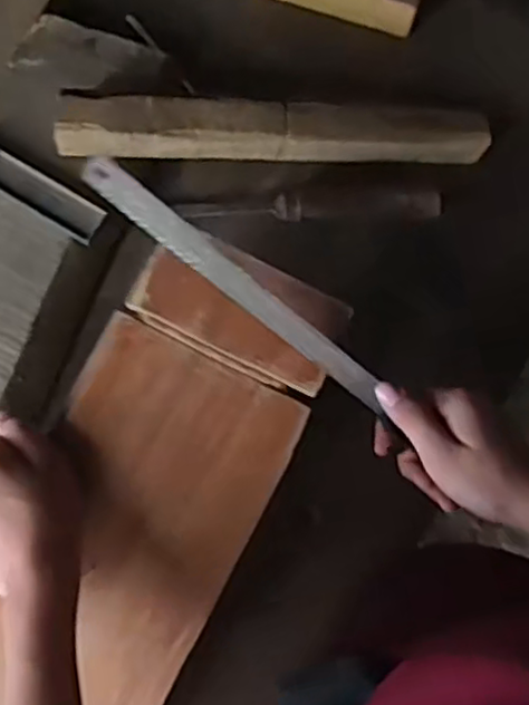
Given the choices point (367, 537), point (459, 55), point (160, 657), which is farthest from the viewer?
point (459, 55)

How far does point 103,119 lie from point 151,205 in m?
0.148

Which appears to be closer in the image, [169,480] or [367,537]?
[169,480]

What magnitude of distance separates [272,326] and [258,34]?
1.028ft

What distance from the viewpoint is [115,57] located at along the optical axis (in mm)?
563

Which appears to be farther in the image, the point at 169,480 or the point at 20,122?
the point at 20,122

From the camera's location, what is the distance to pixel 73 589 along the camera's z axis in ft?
1.349

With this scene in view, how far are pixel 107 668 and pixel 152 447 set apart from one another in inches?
4.92

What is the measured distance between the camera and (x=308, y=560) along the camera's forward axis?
0.517 m

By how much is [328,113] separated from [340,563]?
1.015 ft

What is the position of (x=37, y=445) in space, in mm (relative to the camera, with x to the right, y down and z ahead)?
(-130, 53, 438)

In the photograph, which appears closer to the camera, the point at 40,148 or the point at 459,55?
the point at 40,148

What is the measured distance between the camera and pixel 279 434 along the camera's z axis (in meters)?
0.447

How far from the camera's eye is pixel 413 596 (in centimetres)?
49.4

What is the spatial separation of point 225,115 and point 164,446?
0.236 m

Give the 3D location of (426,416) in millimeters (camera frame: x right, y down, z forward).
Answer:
(91, 36, 434)

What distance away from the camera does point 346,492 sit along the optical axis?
1.701 ft

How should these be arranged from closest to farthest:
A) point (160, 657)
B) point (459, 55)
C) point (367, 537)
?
1. point (160, 657)
2. point (367, 537)
3. point (459, 55)

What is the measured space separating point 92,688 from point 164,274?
0.784 feet

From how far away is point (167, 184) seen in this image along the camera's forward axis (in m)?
0.579

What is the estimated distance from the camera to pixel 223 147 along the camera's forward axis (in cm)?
53.7

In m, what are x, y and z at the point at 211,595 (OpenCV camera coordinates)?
(-0.030, 0.137, 0.441)

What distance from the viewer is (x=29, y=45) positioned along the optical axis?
1.845 feet
